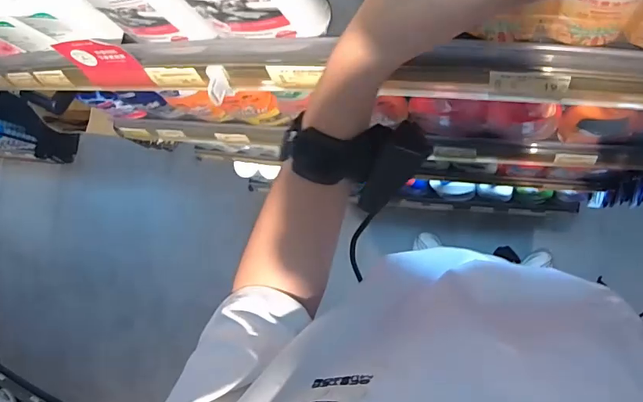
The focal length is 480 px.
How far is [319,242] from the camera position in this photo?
0.36 meters

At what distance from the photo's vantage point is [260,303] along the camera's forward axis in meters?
0.36

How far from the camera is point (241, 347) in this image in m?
0.32

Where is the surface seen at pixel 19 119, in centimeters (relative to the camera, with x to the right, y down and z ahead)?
(-128.7, -27.5, 169.8)

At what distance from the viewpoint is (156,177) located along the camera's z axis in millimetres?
1919

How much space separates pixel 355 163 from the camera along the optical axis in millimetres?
324

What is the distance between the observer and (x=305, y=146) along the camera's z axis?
1.040ft

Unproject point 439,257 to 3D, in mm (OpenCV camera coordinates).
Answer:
(131, 65, 527)

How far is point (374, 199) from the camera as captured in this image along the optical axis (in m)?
0.35

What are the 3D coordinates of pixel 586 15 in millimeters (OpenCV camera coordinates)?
(169, -120, 261)

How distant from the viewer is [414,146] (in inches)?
12.47

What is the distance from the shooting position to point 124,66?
453 mm
